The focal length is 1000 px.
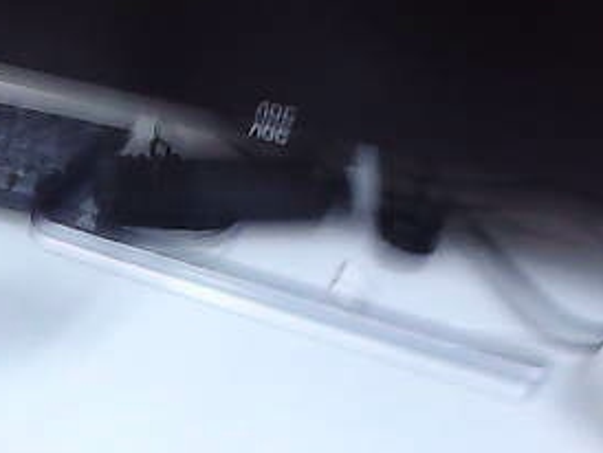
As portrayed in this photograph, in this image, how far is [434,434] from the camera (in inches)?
19.73

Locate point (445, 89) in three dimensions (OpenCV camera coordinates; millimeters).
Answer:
(73, -70, 527)

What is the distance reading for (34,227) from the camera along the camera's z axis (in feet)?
2.067

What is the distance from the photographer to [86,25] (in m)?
0.601

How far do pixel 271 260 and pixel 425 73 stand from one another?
166 mm

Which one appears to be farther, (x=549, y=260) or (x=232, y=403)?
(x=549, y=260)

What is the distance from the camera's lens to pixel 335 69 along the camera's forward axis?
21.51 inches

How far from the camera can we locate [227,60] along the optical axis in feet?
1.874

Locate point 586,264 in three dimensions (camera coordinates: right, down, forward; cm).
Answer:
(18.6, 2.6, 68.2)

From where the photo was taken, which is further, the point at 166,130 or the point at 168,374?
the point at 166,130

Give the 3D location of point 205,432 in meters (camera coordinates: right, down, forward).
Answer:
(-0.046, 0.100, 0.480)

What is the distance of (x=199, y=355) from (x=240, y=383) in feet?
0.107

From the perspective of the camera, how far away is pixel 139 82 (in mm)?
602

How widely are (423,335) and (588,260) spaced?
0.168 m

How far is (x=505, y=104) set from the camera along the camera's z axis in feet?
1.701

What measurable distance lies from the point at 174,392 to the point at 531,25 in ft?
0.820

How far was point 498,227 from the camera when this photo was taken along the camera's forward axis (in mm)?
709

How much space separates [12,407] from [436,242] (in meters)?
0.298

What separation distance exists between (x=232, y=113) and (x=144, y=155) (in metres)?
0.126

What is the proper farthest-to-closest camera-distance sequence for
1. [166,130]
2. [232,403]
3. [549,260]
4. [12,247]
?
1. [166,130]
2. [549,260]
3. [12,247]
4. [232,403]

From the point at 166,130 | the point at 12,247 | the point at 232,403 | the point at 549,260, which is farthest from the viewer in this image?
the point at 166,130

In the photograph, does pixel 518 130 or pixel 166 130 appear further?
pixel 166 130

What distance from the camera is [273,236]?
2.175 feet
